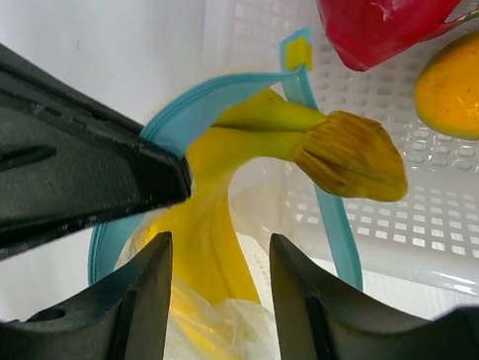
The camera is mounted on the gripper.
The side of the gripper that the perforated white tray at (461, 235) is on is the right.
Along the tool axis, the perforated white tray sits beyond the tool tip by 4.5 cm.
